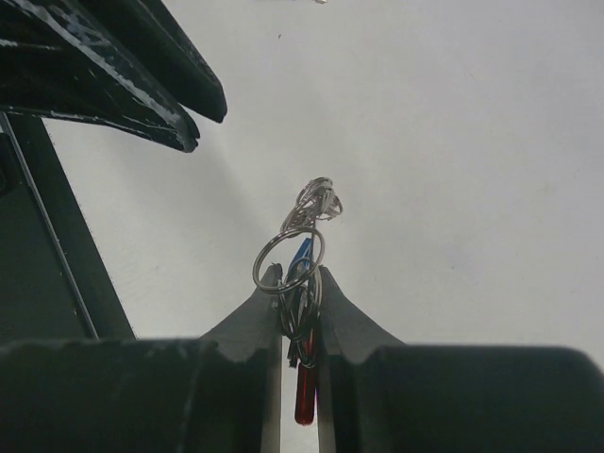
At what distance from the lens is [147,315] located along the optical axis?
0.342 meters

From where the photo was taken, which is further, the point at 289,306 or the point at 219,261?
the point at 219,261

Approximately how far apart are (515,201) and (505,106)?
0.113 meters

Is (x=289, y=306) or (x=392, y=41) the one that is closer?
(x=289, y=306)

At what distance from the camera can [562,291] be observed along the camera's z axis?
368mm

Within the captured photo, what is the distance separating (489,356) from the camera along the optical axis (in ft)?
0.107

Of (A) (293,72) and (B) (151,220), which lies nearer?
(B) (151,220)

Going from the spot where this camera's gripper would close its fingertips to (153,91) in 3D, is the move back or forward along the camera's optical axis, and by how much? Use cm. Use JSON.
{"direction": "back", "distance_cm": 5.6}

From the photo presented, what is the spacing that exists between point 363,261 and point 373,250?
15mm

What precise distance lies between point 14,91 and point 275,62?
1.107 ft

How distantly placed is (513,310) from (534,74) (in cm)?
27.6

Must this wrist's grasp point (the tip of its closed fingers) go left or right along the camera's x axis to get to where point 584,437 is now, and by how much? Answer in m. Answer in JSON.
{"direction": "right", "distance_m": 0.024}

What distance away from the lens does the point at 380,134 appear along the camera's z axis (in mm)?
397

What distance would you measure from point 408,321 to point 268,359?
308 millimetres

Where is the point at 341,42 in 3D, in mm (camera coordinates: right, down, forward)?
(44, -217, 421)

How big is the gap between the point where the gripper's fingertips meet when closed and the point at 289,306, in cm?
3.4

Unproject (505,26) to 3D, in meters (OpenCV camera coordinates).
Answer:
(0.243, -0.246, 0.437)

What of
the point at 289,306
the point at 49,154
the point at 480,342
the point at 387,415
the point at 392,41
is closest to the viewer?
the point at 387,415

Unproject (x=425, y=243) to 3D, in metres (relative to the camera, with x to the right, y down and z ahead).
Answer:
(0.124, 0.012, 0.372)

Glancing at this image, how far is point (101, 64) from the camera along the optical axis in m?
0.092

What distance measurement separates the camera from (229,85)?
0.403 m

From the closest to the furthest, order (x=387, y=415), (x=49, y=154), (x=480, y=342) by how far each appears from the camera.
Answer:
1. (x=387, y=415)
2. (x=480, y=342)
3. (x=49, y=154)

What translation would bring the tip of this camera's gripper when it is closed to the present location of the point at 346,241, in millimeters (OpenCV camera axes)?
(45, -8, 219)

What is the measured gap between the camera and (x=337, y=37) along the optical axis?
42.3cm

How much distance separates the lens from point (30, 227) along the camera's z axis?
35.2 cm

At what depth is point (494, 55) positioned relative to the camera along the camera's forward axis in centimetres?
42.8

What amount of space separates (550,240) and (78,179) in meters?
0.488
